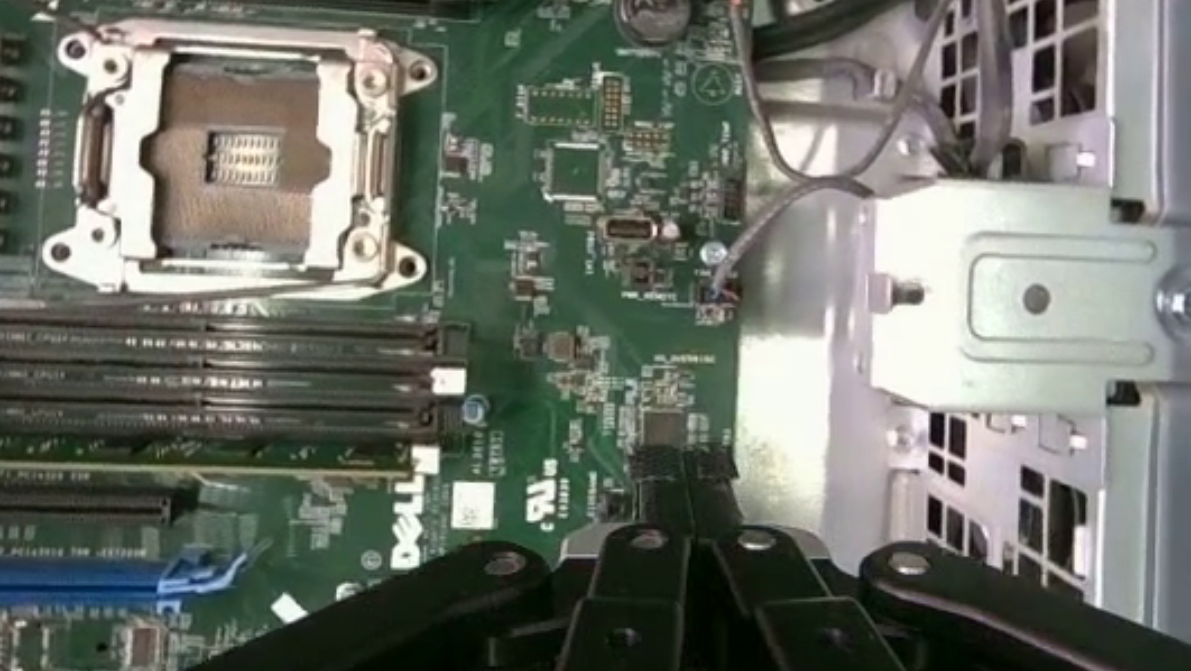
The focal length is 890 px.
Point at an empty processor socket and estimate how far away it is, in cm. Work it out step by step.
Pixel: (227, 155)
Edge pixels: (79, 153), (390, 168)
Size in pixels = sqrt((390 - 79)^2 + (168 - 153)^2) = 311 px
Actual size ≈ 8.4 cm
Depth = focal length * actual size / size in pixels = 890 * 8.4 / 311 = 24.0 cm
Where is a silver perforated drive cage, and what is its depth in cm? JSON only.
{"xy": [1136, 243], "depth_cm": 19.2}
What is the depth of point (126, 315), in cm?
24.1
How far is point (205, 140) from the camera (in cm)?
24.4
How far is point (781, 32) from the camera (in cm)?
27.7
